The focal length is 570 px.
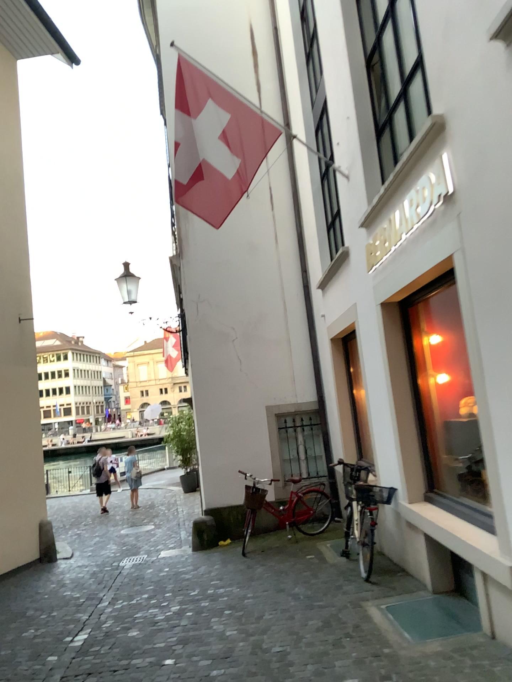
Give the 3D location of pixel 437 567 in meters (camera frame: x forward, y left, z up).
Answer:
(4.59, -1.47, -1.89)

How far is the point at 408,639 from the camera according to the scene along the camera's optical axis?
3.93 m

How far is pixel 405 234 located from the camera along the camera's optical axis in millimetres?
4383

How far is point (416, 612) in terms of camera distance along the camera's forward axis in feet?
14.2

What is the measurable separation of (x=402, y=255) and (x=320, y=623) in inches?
117

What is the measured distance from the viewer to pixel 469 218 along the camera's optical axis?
3361 millimetres

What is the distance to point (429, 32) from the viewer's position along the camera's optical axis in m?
3.72

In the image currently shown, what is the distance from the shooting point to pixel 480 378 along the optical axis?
345 centimetres

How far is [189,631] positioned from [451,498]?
2.41 meters

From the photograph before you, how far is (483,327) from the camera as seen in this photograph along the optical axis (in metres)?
3.39

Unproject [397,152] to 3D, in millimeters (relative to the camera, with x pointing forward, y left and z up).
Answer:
(4930, -1236, 1578)

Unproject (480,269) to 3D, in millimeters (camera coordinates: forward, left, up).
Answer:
(3357, -1330, 382)

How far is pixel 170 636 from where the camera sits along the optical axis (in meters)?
4.69

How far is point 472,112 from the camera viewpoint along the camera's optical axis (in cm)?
316
